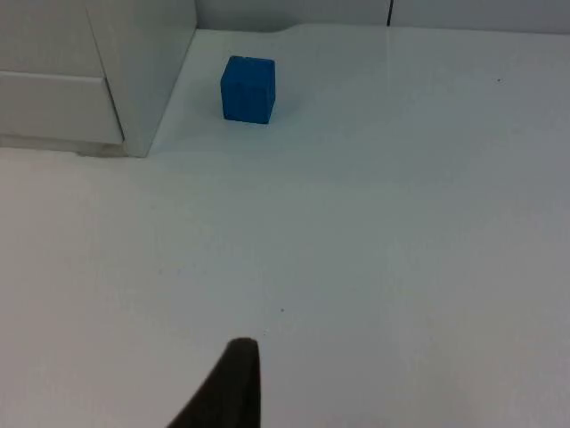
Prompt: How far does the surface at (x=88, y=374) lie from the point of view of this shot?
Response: Its depth is about 41.8 cm.

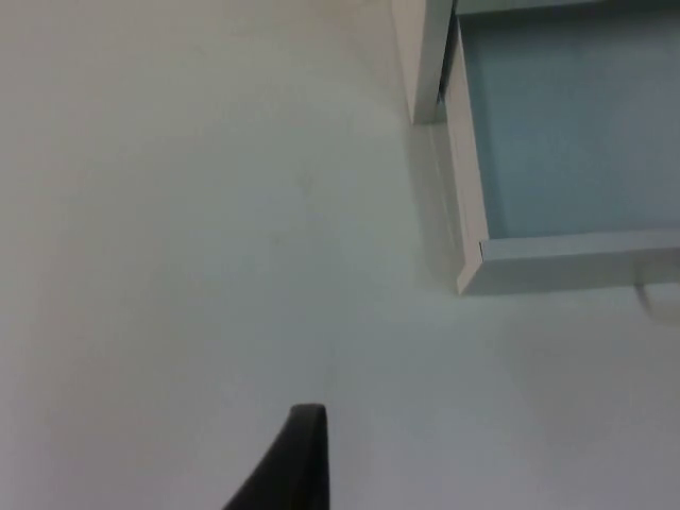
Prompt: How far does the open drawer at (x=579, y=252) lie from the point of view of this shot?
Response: Its depth is about 33.7 cm.

